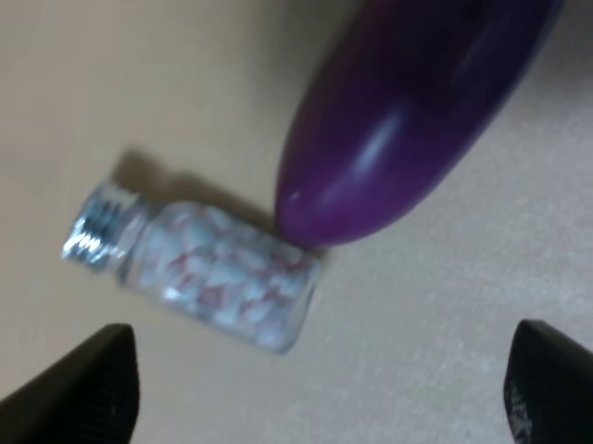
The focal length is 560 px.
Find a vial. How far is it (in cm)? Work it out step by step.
Location: (208, 274)
Edges: (81, 207), (308, 309)
Size in pixels = sqrt((308 - 81)^2 + (309 - 207)^2) = 249 px
Real size: about 8.8 cm
Depth = focal length * real size / size in pixels = 560 * 8.8 / 249 = 19.8 cm
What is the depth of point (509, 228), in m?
0.21
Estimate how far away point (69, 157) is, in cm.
21.1
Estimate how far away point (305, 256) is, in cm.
21.4
